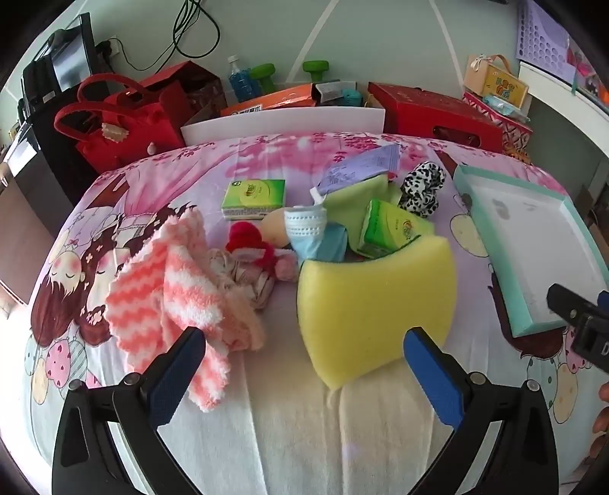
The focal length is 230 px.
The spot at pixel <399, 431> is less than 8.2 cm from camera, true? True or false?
False
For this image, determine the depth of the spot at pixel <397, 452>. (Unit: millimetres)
About 105 mm
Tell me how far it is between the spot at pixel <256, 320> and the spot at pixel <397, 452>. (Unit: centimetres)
About 12.9 cm
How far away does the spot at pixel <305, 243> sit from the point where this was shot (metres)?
About 0.133 m
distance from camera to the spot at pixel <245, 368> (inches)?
About 5.8 in
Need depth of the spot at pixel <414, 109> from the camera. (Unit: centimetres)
About 37.8 cm
